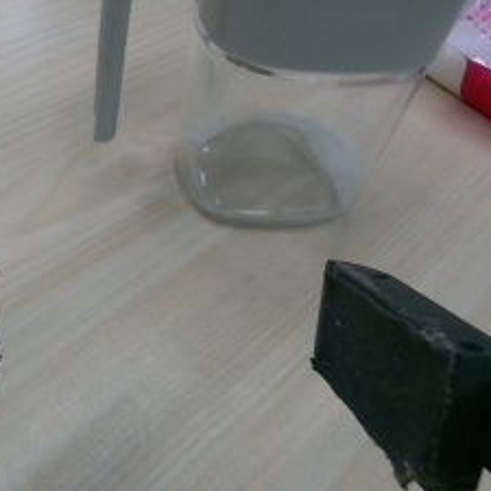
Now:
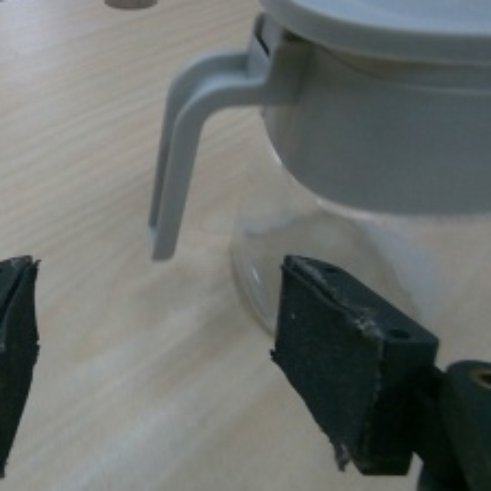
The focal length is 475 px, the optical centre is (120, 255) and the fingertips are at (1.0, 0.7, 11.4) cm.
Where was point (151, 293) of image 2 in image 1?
[98, 180]
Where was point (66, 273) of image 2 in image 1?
[17, 165]
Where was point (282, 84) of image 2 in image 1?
out of view
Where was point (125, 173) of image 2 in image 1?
[83, 83]
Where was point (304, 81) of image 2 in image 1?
out of view
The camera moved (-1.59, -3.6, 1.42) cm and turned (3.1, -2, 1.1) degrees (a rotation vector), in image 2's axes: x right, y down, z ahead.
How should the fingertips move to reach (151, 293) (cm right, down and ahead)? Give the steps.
Match in image 1: (98, 180)
Lens distortion: small
With the camera's turn undone = (98, 180) rotated by (-3.1, 2, -1.1) degrees = (114, 206)
Disparity in y = 206 - 293 = -87 px
Pixels from centre = 206 - 255 = -49 px
Depth = (focal length * move down - pixels from centre * move ahead) / disparity = (475 * (-3.6) - (-49) * 1.42) / (-87) = (-1710 - (-69.58)) / (-87) = -1640.42 / (-87) = 18.9 cm
Right of the camera = (x - centre x) * depth / focal length = (151 - 120) * 18.9 / 475 = 1.2 cm
Down from the camera = (y - centre y) * depth / focal length = (293 - 255) * 18.9 / 475 = 1.5 cm
From the fingertips = (right, down, depth) - fingertips = (1.2, 1.5, 18.9) - (1.0, 0.7, 11.4) = (0.2, 0.8, 7.5) cm
Would closing now pinch that exact spot? no
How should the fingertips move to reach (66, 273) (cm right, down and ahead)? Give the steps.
Match in image 1: (17, 165)
Lens distortion: small
With the camera's turn undone = (17, 165) rotated by (-3.1, 2, -1.1) degrees = (34, 194)
Disparity in y = 194 - 273 = -79 px
Pixels from centre = 194 - 255 = -61 px
Depth = (focal length * move down - pixels from centre * move ahead) / disparity = (475 * (-3.6) - (-61) * 1.42) / (-79) = (-1710 - (-86.62)) / (-79) = -1623.38 / (-79) = 20.5 cm
Right of the camera = (x - centre x) * depth / focal length = (66 - 120) * 20.5 / 475 = -2.3 cm
Down from the camera = (y - centre y) * depth / focal length = (273 - 255) * 20.5 / 475 = 0.8 cm
From the fingertips = (right, down, depth) - fingertips = (-2.3, 0.8, 20.5) - (1.0, 0.7, 11.4) = (-3.3, 0.1, 9.1) cm
Would closing now pinch that exact spot? no
